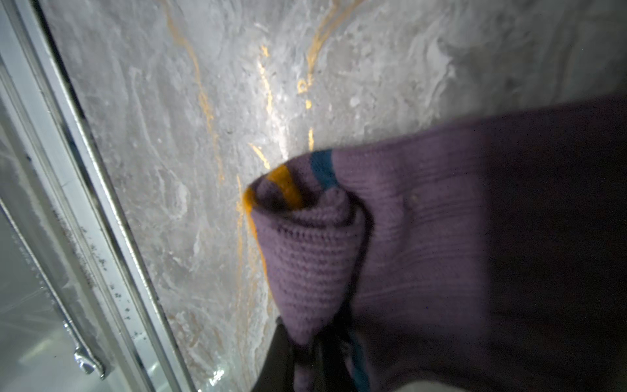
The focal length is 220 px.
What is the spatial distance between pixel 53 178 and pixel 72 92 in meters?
0.057

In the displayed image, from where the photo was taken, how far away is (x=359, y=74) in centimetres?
7.4

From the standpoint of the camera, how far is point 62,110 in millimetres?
117

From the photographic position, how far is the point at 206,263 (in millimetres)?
119

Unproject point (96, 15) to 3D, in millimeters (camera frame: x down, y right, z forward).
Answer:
(-73, -92, 98)

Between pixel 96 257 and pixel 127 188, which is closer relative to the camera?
pixel 127 188

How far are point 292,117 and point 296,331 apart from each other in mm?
69

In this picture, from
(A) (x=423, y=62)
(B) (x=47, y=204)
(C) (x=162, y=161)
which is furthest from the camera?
(B) (x=47, y=204)

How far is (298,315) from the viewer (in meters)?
0.067

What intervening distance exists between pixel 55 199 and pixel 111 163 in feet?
0.199

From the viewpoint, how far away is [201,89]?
9.2 centimetres

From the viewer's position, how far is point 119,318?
0.512 feet

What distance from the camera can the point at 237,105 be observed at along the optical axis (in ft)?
0.294

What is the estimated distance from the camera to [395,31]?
6.8 centimetres

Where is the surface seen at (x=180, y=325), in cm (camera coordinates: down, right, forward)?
(8.1, -7.9, 14.1)

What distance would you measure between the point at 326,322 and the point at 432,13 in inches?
3.70

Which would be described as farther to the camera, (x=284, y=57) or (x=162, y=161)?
(x=162, y=161)
